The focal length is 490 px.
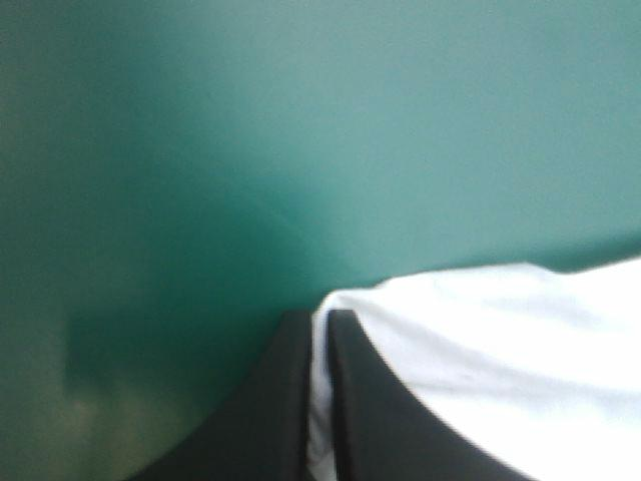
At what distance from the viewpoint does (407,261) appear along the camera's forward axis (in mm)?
118

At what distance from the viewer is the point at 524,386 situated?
0.120 meters

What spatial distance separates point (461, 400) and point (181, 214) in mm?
79

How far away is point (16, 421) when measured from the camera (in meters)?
0.110

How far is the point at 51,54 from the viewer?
0.358 ft

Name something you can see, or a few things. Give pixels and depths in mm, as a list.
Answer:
- smooth teal-green desk [301, 131]: 115 mm
- T-shirt [501, 351]: 118 mm

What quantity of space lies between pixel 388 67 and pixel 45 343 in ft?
0.326

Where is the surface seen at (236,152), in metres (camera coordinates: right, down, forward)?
(-0.018, -0.014, 0.113)

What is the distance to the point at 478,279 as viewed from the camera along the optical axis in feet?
0.389

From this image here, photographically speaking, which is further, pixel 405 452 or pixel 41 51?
pixel 41 51

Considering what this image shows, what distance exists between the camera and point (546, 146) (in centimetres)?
12.1

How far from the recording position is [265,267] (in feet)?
0.376

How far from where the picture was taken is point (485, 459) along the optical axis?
0.204ft

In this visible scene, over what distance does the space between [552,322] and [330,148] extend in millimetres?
68

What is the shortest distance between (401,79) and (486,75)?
2.1 centimetres

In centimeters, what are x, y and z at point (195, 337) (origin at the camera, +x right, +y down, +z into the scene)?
(-2.8, 2.8, 11.4)

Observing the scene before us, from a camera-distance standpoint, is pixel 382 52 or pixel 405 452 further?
pixel 382 52
